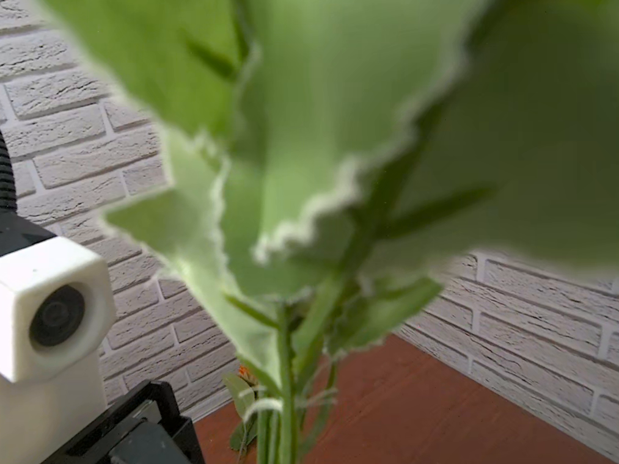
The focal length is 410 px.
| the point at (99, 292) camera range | 4.8 inches |
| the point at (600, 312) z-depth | 22.3 inches |
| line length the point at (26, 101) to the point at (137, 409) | 21.1 inches |
